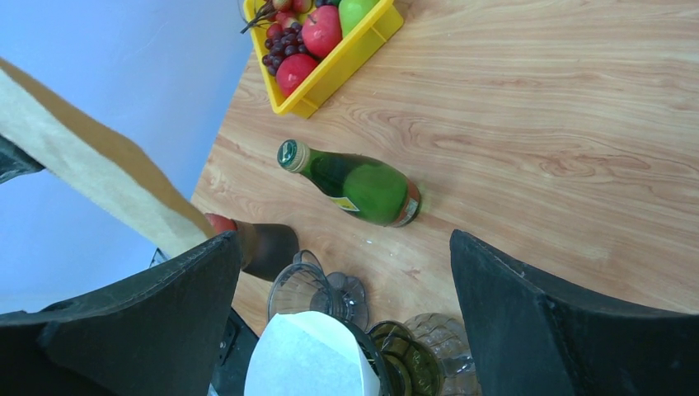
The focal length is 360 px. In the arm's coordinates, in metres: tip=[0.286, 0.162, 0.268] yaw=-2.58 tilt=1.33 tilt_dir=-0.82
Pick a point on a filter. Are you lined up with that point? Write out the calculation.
Filter: pixel (91, 166)
Going straight down, the gripper lands at: (507, 294)
Offset right in the picture ~ -0.080 m
Offset up in the picture ~ 0.032 m
Picture right, in the arm's axes = (cos(yaw), sin(yaw)) = (cos(-2.58), sin(-2.58)) = (-0.846, -0.533)
Picture up, in the arm's axes = (-sin(yaw), cos(yaw)) = (0.533, -0.846)
Move = offset right * picture right + offset up * picture up = -0.080 * (-0.846, -0.533) + 0.032 * (0.533, -0.846) = (0.085, 0.016) m
Target = tip + move = (0.286, 0.162) + (0.085, 0.016) = (0.371, 0.178) m
Distance to move = sqrt(0.085**2 + 0.016**2) = 0.086 m
Lined up (within 0.02 m)? 0.086 >= 0.02, so no
